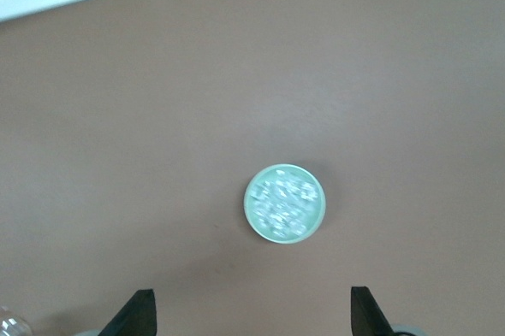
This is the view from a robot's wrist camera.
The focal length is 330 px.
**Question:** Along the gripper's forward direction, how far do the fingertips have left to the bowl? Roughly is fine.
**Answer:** 412 millimetres

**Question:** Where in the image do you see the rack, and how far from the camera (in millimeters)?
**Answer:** I don't see any rack in this image.

